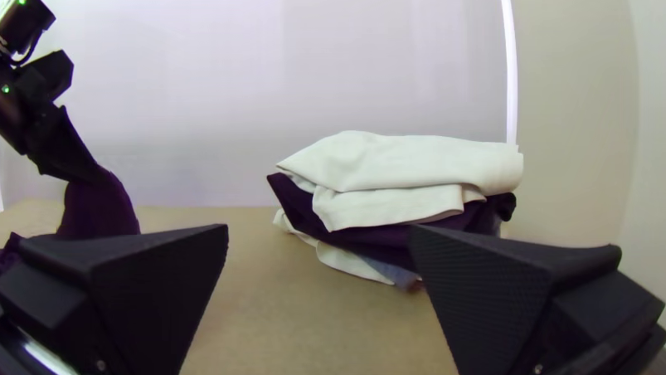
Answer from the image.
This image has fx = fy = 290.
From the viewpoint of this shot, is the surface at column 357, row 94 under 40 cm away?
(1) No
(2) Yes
(1)
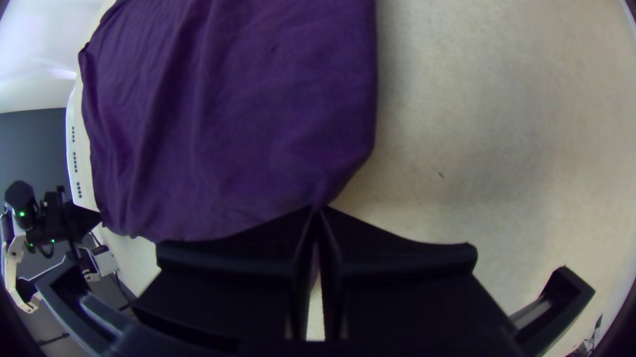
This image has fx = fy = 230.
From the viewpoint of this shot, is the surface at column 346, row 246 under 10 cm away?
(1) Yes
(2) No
(1)
